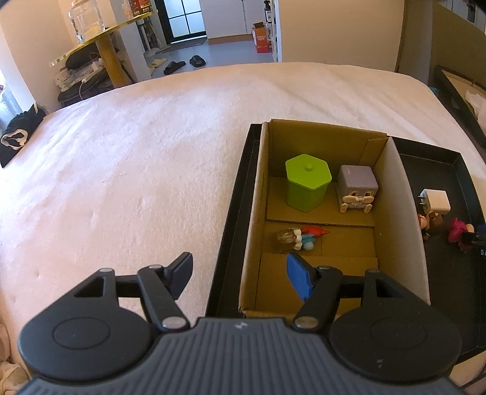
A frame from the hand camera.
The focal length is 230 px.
Work out how far the shallow black tray seen at (427, 162) is from the brown cardboard box seen at (383, 238). [centimeters] Approximately 23.2 cm.
Exceeds 3 cm in width: the lime-green hexagonal container? Yep.
